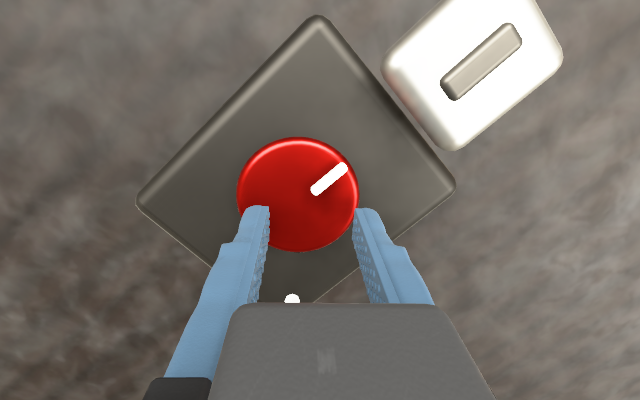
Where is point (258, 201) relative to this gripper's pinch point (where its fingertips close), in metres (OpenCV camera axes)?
(-0.028, -0.010, 0.011)

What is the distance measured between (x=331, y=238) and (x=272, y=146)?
6.0cm

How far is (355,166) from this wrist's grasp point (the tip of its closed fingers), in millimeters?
38

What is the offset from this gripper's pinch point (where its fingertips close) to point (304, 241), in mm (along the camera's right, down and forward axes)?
(-4, 12, 21)

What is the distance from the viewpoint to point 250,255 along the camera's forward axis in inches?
4.77

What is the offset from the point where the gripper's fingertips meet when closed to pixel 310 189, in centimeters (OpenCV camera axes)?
(-0.1, -1.6, 1.0)

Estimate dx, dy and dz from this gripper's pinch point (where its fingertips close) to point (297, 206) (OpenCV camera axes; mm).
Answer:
(-8, -8, 13)

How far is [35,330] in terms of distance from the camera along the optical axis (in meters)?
0.37

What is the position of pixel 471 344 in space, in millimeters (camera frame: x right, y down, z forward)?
(181, 173, 410)

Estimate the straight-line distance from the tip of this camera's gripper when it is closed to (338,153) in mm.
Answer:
37

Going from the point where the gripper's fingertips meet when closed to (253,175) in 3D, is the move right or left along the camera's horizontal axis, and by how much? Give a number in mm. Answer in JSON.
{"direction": "left", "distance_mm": 29}

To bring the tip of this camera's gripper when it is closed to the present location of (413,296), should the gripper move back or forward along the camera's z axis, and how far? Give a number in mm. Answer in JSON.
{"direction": "back", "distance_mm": 65}

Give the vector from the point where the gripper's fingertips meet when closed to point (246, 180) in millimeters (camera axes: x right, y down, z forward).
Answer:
(-33, -21, 6)

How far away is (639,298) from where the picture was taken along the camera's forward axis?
396 millimetres

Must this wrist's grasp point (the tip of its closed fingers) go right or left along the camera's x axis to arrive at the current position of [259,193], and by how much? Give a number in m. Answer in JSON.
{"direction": "left", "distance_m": 0.027}

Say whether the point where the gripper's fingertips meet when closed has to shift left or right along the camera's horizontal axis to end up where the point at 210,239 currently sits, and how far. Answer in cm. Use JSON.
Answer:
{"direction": "left", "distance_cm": 5.7}

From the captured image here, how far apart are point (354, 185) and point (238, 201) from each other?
0.201 ft

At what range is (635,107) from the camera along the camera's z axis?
0.31m

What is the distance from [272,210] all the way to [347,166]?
4.6cm

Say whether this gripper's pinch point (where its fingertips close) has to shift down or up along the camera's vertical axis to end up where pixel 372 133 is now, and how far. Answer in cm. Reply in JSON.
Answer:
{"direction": "up", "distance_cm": 4.4}
